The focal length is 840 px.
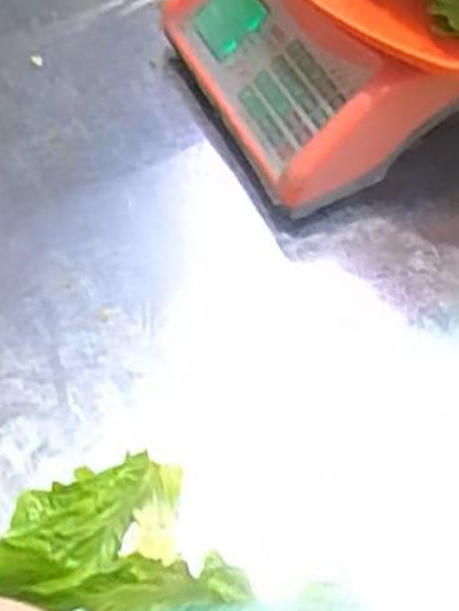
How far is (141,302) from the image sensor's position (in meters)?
0.54

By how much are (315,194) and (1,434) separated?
246 mm

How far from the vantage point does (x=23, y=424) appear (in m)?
0.50

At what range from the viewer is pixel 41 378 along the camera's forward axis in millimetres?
516

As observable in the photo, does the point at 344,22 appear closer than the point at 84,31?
Yes

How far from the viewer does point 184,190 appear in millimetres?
608

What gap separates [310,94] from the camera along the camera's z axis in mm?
577

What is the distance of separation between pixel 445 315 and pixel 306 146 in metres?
0.14

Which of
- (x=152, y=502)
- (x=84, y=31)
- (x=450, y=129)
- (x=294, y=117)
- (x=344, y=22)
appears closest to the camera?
(x=152, y=502)

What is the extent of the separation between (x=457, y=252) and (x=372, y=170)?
81 mm

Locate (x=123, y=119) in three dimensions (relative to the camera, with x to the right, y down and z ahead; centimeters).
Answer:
(-8.2, -14.5, 66.1)

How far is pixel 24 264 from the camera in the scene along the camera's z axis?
57.5 cm

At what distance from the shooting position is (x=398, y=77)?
0.54 meters

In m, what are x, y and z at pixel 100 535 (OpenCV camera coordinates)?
(-0.064, 0.115, 0.430)

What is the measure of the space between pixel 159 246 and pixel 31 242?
0.09 meters

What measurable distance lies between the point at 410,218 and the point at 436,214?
1.9cm

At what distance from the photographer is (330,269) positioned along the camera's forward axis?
0.56 metres

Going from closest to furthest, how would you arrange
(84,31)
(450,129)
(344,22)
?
1. (344,22)
2. (450,129)
3. (84,31)

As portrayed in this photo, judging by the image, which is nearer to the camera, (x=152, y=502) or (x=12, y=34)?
(x=152, y=502)

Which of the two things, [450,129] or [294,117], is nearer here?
[294,117]

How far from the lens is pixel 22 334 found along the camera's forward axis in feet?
1.76

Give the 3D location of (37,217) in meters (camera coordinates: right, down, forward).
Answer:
(-0.135, -0.063, 0.604)

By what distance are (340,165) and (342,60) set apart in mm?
83
